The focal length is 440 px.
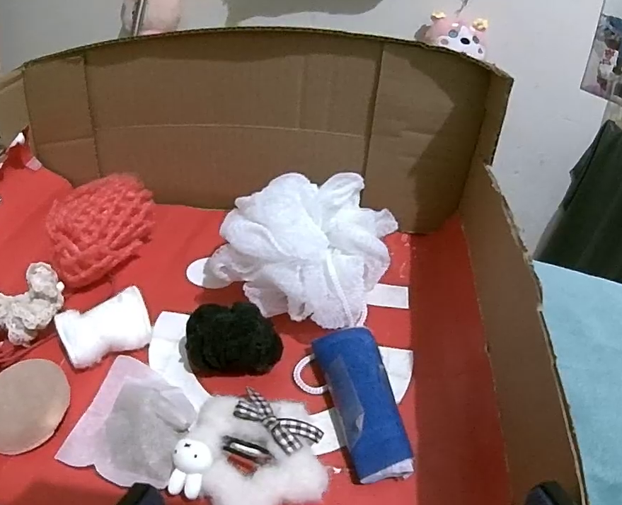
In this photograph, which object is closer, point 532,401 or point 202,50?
point 532,401

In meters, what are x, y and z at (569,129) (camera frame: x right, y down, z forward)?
(0.645, -0.362, 0.955)

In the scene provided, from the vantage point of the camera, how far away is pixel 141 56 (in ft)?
0.883

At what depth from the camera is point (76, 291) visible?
0.233m

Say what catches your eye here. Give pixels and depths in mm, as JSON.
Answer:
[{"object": "rolled blue towel", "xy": [364, 410], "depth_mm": 166}, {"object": "black pompom", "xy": [233, 339], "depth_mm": 185}, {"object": "small rabbit charm", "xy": [185, 463], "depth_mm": 139}, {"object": "white bath pouf", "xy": [308, 247], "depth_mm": 204}]

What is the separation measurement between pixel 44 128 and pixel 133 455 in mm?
288

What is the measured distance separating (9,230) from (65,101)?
0.350 feet

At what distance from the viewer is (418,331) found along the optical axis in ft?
0.749

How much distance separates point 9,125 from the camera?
0.282 metres

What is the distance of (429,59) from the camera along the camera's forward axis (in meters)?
0.244

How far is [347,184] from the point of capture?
22.8 cm

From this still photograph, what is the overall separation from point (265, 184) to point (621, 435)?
0.281 meters

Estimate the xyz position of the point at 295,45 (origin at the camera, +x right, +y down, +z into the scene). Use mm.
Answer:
(-12, -134, 255)

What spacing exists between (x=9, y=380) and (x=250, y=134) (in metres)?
0.212

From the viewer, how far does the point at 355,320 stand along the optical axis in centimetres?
21.0

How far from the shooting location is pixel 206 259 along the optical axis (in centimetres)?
27.2

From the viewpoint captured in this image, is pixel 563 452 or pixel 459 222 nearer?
pixel 563 452

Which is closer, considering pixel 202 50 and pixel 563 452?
pixel 563 452
